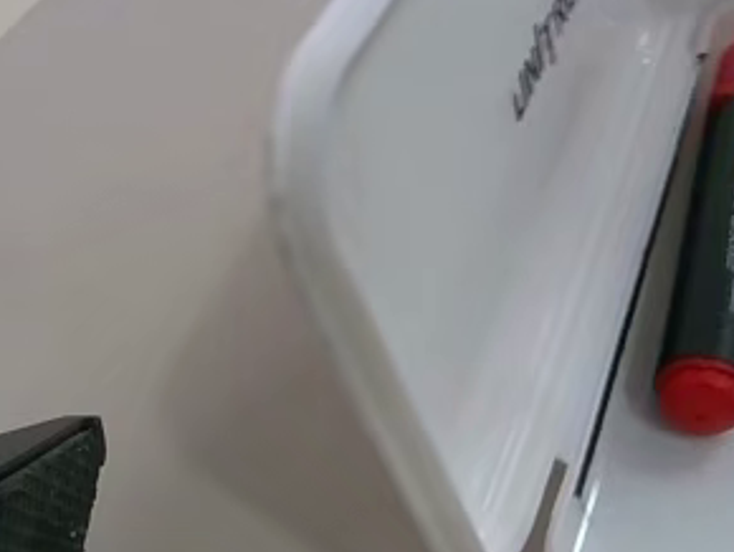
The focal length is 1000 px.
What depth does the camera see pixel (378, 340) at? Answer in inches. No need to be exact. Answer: 5 inches
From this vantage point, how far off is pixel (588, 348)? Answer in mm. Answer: 169 millimetres
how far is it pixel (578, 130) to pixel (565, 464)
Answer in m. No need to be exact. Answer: 0.06 metres
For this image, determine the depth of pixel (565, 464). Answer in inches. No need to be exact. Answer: 6 inches
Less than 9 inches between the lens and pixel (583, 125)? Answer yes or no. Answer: Yes
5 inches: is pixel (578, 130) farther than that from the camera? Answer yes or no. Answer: Yes
